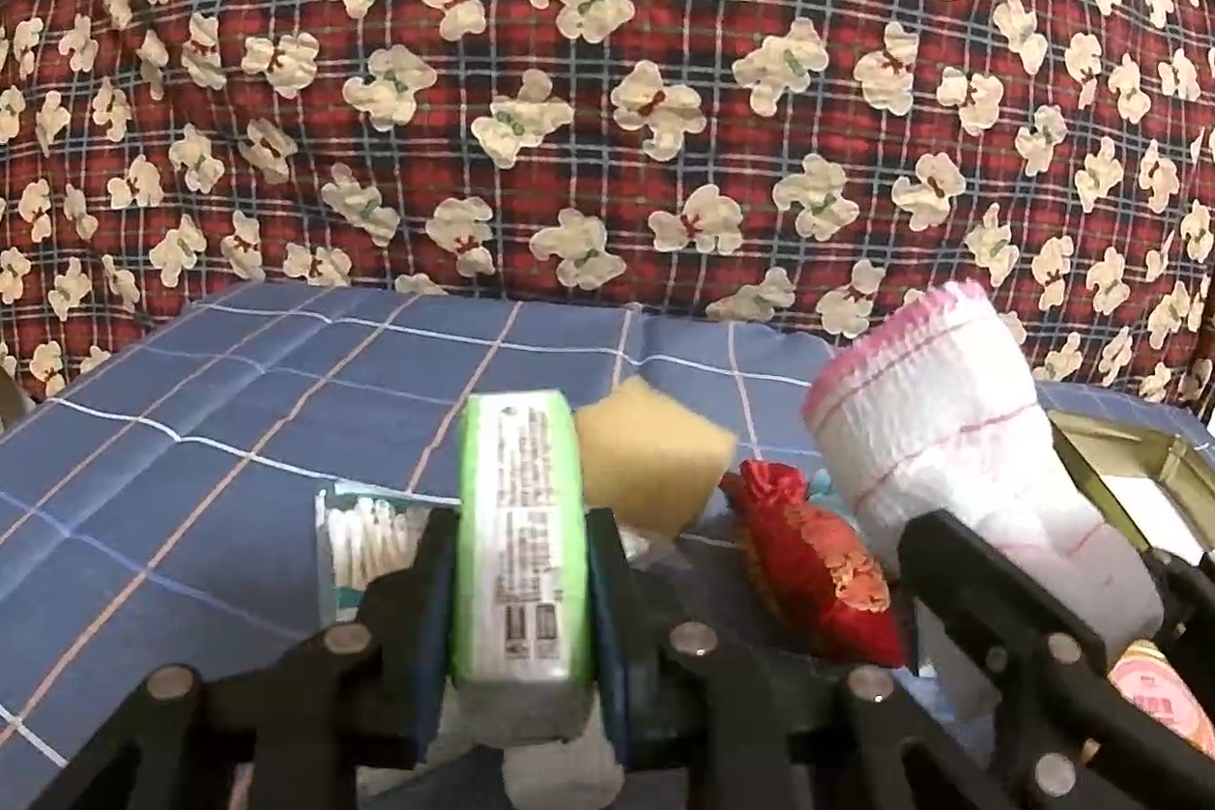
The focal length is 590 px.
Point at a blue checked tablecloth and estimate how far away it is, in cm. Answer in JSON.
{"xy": [152, 491], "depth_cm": 24.7}
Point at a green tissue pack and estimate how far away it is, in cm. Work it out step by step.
Pixel: (524, 539)
Endpoints: (455, 584), (587, 578)
Size in pixels = sqrt((587 - 455)^2 + (584 - 578)^2) = 132 px
Physical size ≈ 2.3 cm
Distance = focal length * physical size / size in pixels = 590 * 2.3 / 132 = 10.3 cm
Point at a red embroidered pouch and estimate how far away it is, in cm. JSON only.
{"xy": [814, 573], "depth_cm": 17.2}
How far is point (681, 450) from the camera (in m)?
0.238
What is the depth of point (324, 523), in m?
0.188
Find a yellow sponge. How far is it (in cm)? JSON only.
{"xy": [654, 462], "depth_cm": 23.1}
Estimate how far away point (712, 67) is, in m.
0.375
